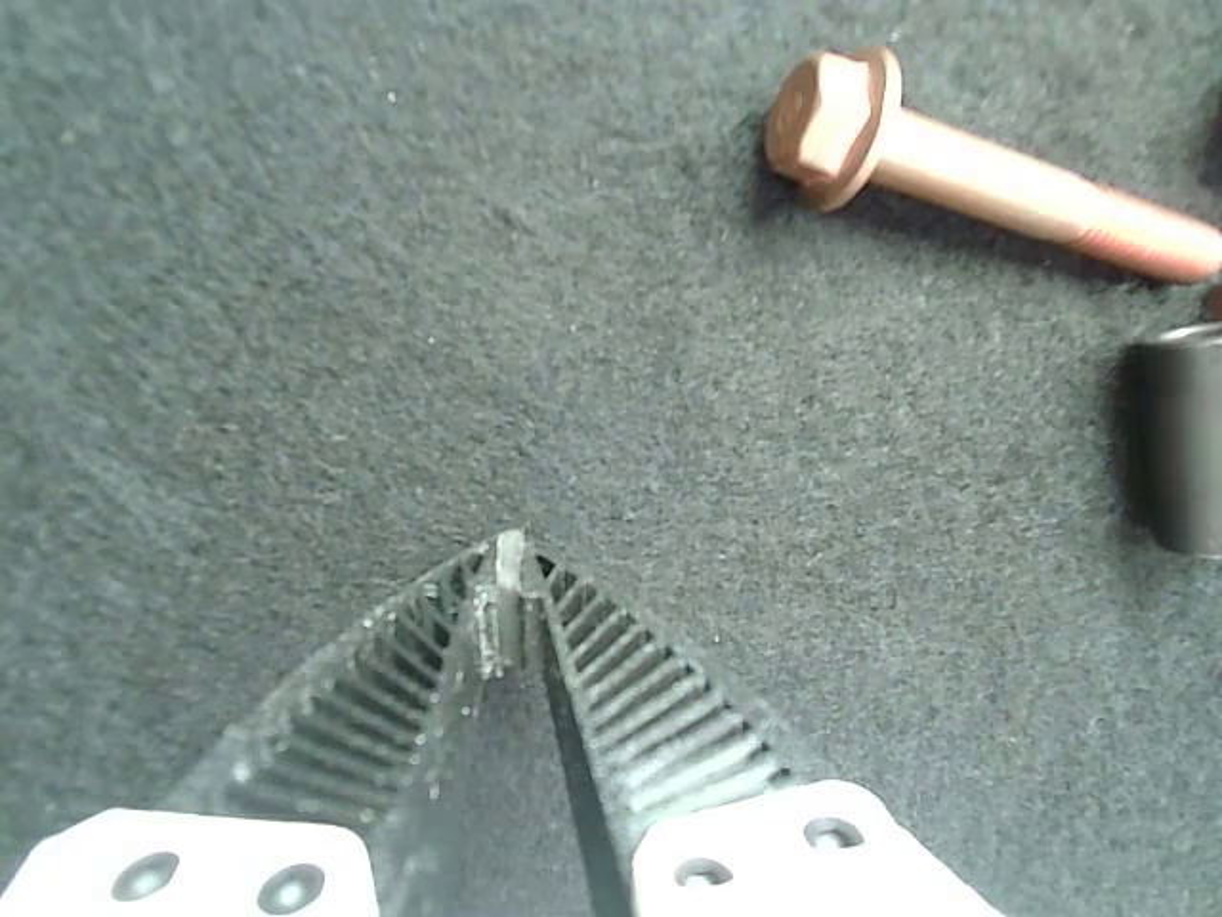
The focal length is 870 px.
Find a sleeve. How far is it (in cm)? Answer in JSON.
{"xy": [1184, 440], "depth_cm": 15.8}
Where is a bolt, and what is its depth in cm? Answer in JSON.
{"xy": [993, 161], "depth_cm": 14.1}
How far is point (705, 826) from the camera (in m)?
0.077
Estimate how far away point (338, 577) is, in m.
0.143
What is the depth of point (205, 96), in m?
0.129
